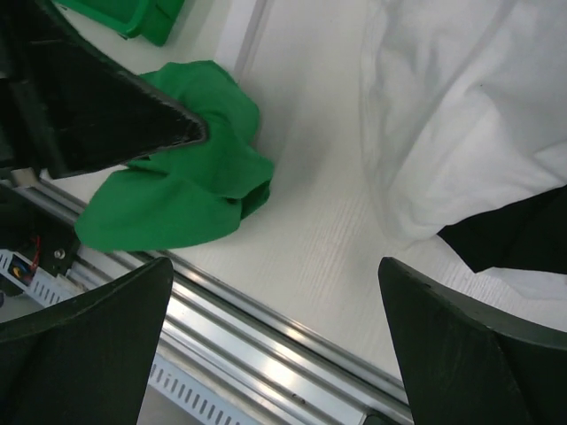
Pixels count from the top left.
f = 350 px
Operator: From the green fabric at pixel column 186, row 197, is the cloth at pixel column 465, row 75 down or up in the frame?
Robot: up
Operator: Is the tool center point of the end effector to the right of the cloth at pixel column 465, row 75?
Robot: No
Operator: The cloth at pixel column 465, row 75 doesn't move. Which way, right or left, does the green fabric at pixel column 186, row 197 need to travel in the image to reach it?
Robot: right
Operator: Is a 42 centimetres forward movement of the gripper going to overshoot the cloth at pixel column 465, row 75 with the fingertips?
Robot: Yes
